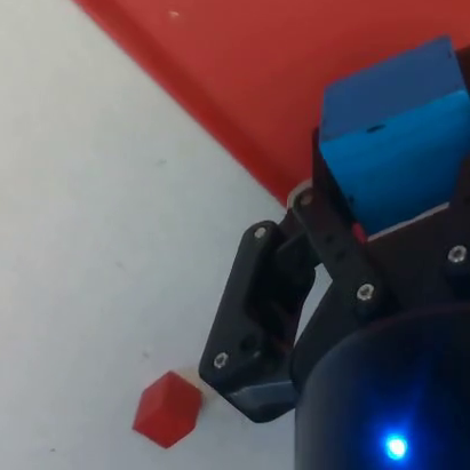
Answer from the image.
[INFO] more distant: the small red block or the tray: small red block
[INFO] the tray at column 237, row 24 distance from the small red block at column 167, row 408 (metres): 0.235
[INFO] width (the small red block) (metres): 0.040
[INFO] sensor-to-table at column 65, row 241 distance (metres): 0.398
